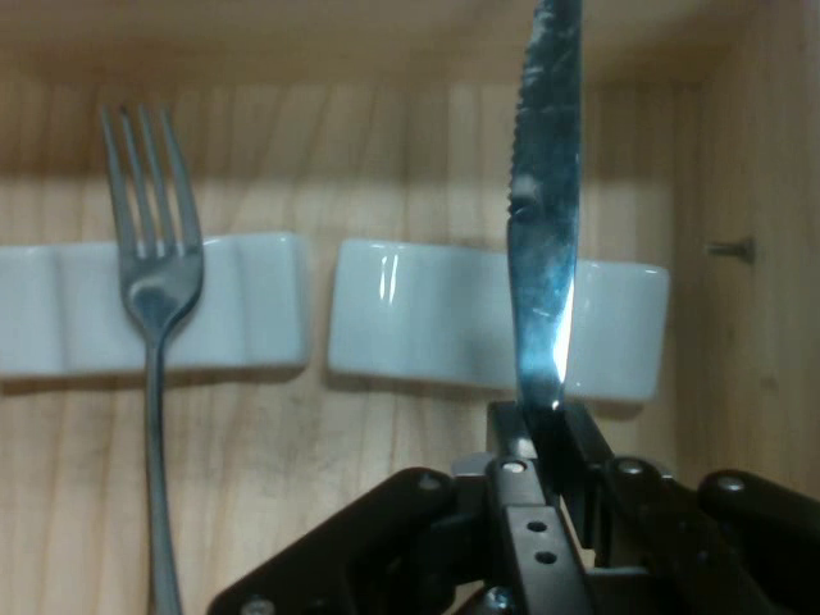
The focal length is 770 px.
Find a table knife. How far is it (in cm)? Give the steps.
Position in the image: (545, 206)
Edges: (509, 210), (579, 213)
Size in the image = √((579 − 509)² + (213 − 210)²) = 70 px
Actual size ≈ 1.5 cm
Distance = focal length × actual size ÷ size in the image = 770 × 1.5 ÷ 70 = 16.5 cm
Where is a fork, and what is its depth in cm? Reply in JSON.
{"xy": [151, 276], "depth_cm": 26.1}
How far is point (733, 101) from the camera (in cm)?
25.5
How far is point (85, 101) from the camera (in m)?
0.284
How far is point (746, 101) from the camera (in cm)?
24.6
